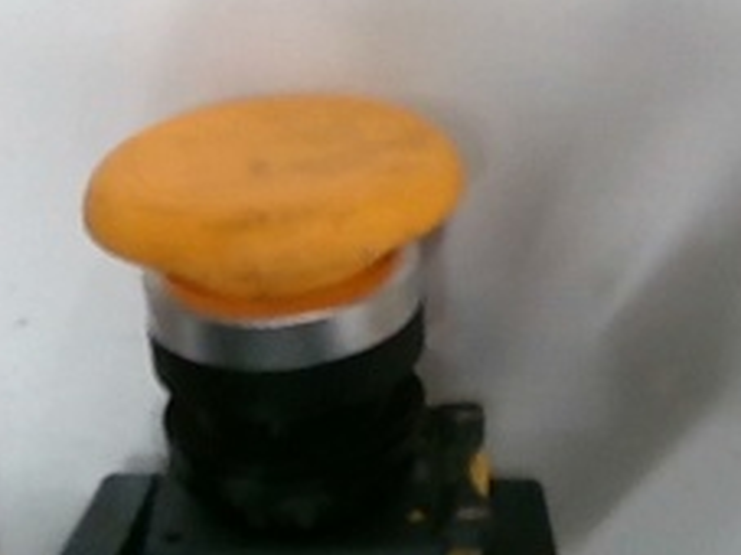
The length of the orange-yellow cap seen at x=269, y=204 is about 4.0 cm.
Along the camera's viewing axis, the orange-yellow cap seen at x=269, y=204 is 12.8 cm out.
